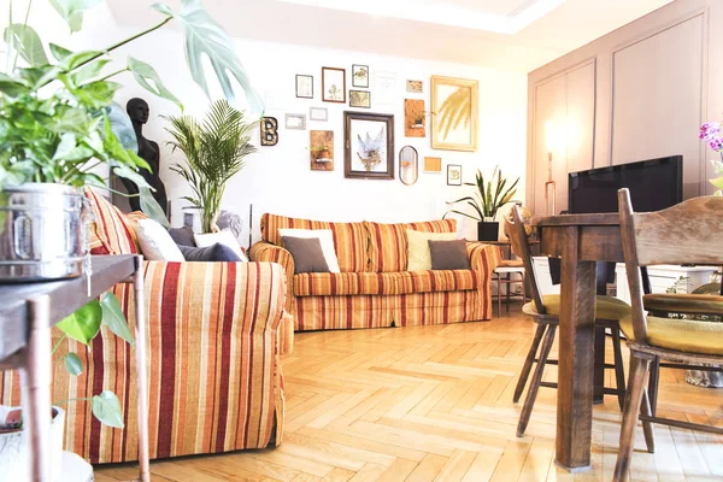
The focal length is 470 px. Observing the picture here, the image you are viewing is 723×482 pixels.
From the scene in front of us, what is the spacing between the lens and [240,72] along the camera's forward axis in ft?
2.66

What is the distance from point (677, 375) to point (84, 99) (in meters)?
3.01

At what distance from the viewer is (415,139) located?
5.12 m

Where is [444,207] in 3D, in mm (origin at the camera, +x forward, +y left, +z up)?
(5219, -912, 366)

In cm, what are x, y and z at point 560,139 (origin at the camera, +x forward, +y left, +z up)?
(498, -210, 107)

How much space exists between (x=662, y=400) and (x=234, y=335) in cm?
192

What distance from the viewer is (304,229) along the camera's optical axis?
14.2ft

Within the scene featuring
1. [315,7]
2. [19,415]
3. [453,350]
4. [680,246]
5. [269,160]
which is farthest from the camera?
[269,160]

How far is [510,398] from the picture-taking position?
2.18m

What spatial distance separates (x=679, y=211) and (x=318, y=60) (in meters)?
4.22

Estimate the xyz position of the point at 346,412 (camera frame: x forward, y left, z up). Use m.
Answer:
(2.00, 0.06, -0.73)

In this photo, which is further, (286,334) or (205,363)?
(286,334)

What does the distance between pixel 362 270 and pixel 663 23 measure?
10.5 ft

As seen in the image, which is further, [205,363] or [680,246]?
[205,363]

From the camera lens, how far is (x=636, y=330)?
4.24 ft

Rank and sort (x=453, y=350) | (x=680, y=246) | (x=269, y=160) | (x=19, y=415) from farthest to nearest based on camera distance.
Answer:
(x=269, y=160) → (x=453, y=350) → (x=680, y=246) → (x=19, y=415)

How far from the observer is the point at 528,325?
3959mm

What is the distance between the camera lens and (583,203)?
4.47 m

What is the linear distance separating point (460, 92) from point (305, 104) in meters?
1.78

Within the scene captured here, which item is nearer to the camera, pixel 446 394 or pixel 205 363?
pixel 205 363

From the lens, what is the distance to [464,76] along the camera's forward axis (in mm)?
5309

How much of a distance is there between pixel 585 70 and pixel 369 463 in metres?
4.48

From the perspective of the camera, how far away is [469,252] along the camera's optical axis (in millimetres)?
4328
